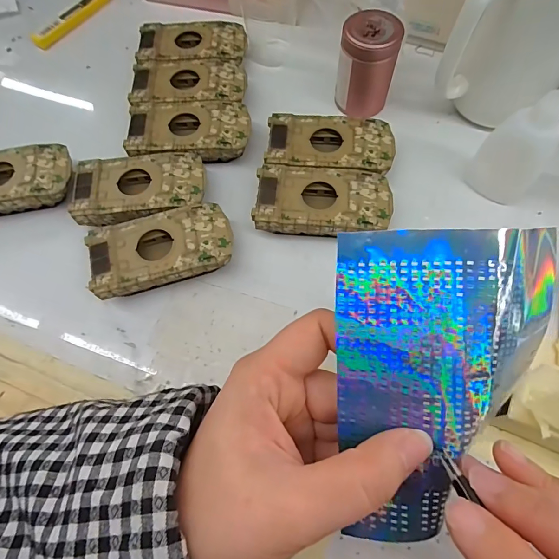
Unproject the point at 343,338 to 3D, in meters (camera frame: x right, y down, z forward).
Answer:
(0.025, 0.023, 0.147)

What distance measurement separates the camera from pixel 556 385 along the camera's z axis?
0.201m

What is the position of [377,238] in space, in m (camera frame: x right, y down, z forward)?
(0.039, -0.016, 0.147)

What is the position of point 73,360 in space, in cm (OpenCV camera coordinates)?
(-13.9, 5.5, 25.2)

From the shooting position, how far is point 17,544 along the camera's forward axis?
0.157 metres

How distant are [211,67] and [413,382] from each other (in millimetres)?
306

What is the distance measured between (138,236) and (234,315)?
8.7cm

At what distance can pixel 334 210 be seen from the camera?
26.1 centimetres

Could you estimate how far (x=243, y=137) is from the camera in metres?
0.294

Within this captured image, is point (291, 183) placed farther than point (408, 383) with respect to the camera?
Yes

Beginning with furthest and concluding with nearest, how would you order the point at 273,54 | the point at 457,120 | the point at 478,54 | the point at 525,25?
the point at 273,54, the point at 457,120, the point at 478,54, the point at 525,25

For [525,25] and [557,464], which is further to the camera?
[525,25]

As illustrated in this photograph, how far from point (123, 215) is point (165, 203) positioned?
3.3 cm

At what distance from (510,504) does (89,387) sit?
23.4 centimetres

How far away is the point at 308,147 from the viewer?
285 mm

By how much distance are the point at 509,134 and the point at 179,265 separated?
23.5cm

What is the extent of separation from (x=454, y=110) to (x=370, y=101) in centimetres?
7.7

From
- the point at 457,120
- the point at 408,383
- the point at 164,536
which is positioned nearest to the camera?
the point at 164,536

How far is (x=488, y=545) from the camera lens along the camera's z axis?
4.34 inches

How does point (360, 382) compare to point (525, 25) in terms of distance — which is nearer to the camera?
point (360, 382)

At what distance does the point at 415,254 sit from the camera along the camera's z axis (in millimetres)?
144

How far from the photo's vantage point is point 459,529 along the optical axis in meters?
0.117

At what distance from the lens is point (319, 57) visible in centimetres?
37.4
